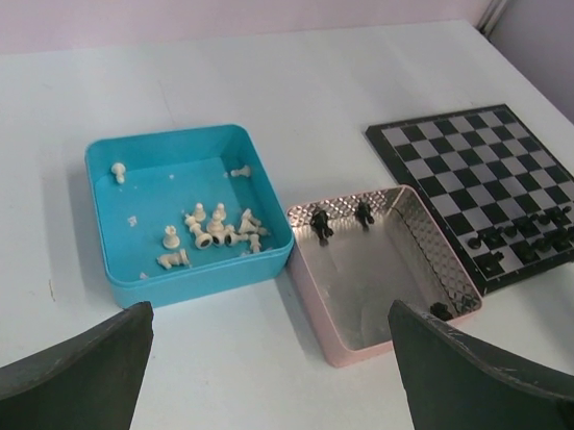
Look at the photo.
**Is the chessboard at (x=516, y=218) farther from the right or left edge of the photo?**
left

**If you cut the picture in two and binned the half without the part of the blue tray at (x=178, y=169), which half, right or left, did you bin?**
right

